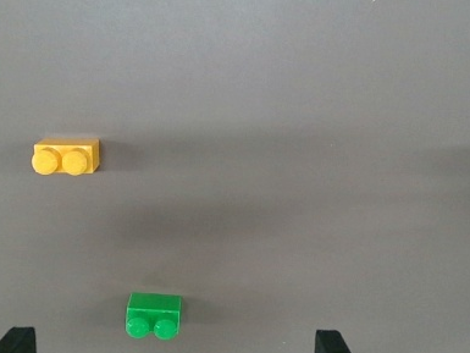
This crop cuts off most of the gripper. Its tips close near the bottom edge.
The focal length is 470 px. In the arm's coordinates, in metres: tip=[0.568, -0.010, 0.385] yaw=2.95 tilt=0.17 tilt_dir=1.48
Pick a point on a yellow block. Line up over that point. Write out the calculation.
Yellow block: pixel (55, 155)
Where the gripper would land: (191, 127)
Gap right in the picture: about -0.142 m
Gap up in the picture: about -0.015 m
Picture right, in the arm's axes = (cos(yaw), sin(yaw)) = (cos(2.95), sin(2.95)) = (-0.982, 0.190)
Picture up, in the arm's axes = (-sin(yaw), cos(yaw)) = (-0.190, -0.982)
Move = gap right * picture right + gap up * picture up = -0.142 * (-0.982, 0.190) + (-0.015) * (-0.190, -0.982) = (0.142, -0.012) m
Target = tip + move = (0.568, -0.010) + (0.142, -0.012) = (0.710, -0.022) m
Length of the move = sqrt(0.142^2 + (-0.012)^2) = 0.143 m
Lined up already (within 0.02 m)? 0.143 >= 0.02, so no
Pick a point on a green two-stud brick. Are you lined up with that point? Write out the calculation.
Green two-stud brick: pixel (150, 312)
Where the gripper would land: (191, 127)
Gap right in the picture: about -0.055 m
Gap up in the picture: about -0.211 m
Picture right, in the arm's axes = (cos(yaw), sin(yaw)) = (cos(2.95), sin(2.95)) = (-0.982, 0.190)
Picture up, in the arm's axes = (-sin(yaw), cos(yaw)) = (-0.190, -0.982)
Move = gap right * picture right + gap up * picture up = -0.055 * (-0.982, 0.190) + (-0.211) * (-0.190, -0.982) = (0.094, 0.197) m
Target = tip + move = (0.568, -0.010) + (0.094, 0.197) = (0.662, 0.187) m
Length of the move = sqrt(0.094^2 + 0.197^2) = 0.218 m
Lined up (within 0.02 m)? 0.218 >= 0.02, so no
